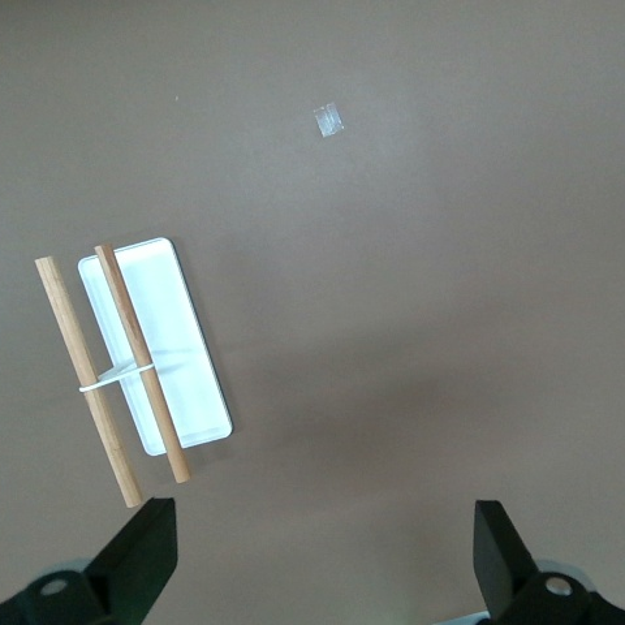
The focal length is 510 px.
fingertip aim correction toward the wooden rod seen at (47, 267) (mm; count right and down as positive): -259, -82
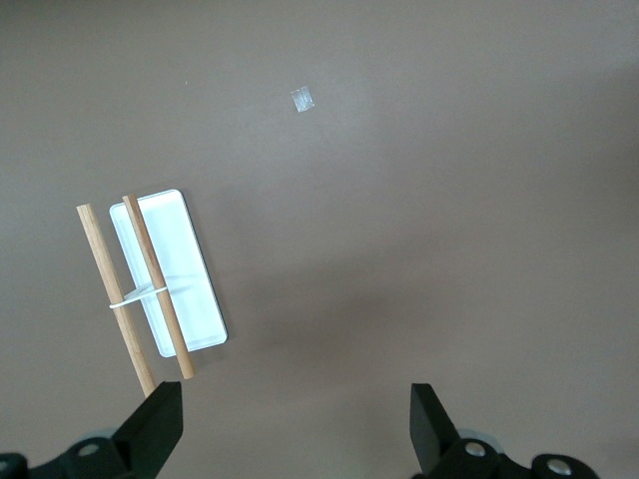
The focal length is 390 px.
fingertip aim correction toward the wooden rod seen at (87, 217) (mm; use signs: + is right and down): -254, -68
